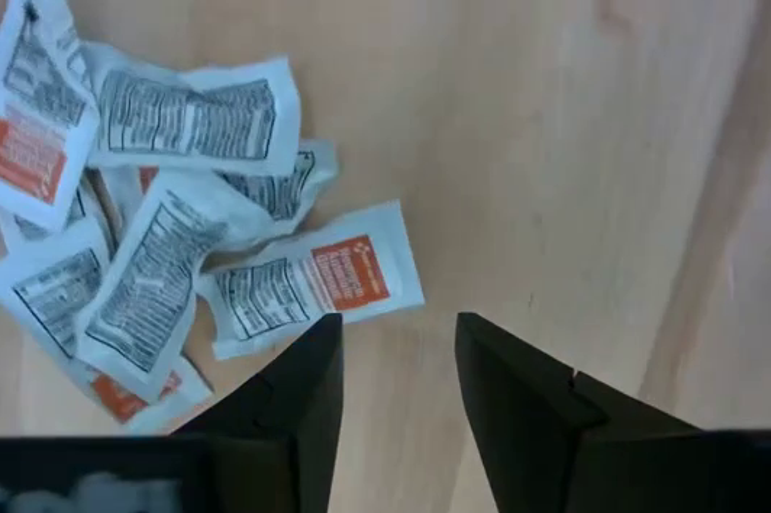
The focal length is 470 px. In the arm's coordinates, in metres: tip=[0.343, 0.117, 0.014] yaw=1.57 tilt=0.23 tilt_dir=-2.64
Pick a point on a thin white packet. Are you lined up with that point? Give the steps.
Thin white packet: pixel (341, 268)
Going straight down, the gripper lands at: (413, 315)
Gap right in the image ≈ -0.018 m
Gap up in the image ≈ 0.014 m
Image right, in the arm's axes = (cos(yaw), sin(yaw)) = (cos(1.57), sin(1.57)) = (0.001, 1.000)
Image up, in the arm's axes = (-sin(yaw), cos(yaw)) = (-1.000, 0.001)
Move = gap right × image right + gap up × image up = -0.018 × (0.001, 1.000) + 0.014 × (-1.000, 0.001) = (-0.014, -0.018) m
New position = tip + move = (0.343, 0.117) + (-0.014, -0.018) = (0.329, 0.099) m
Distance to move = √((-0.014)² + (-0.018)²) = 0.023 m
Lined up (within 0.02 m)? 0.023 ≥ 0.02, so no
